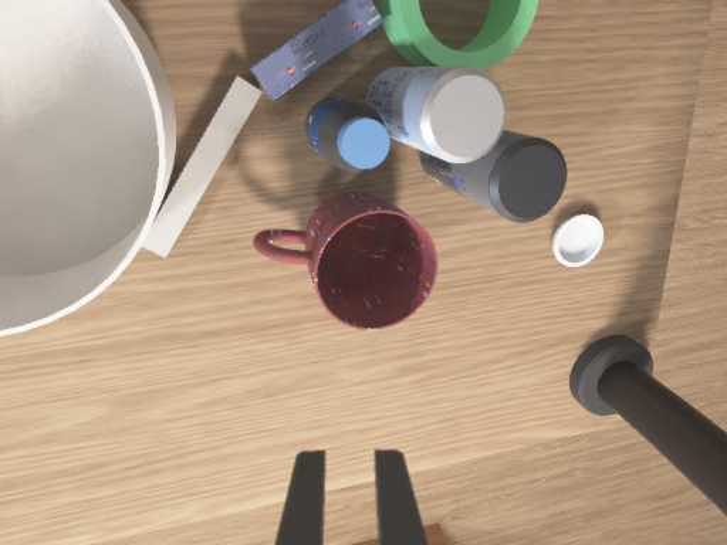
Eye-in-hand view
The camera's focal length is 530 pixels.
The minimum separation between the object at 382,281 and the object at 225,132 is 0.05m.
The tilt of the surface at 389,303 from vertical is 2°.
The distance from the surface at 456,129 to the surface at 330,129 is 0.08m.
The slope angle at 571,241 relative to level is 0°.
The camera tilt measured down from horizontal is 65°.
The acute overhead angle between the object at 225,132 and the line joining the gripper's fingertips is 57°.
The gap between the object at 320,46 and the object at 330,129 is 0.02m.
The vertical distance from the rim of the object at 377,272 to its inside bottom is 0.08m.
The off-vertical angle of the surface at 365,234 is 90°.
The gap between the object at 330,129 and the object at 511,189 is 0.05m.
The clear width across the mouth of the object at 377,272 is 0.09m.
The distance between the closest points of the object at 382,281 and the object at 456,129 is 0.04m.
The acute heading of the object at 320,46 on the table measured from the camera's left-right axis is 33°.
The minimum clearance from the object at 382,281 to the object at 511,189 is 0.04m.
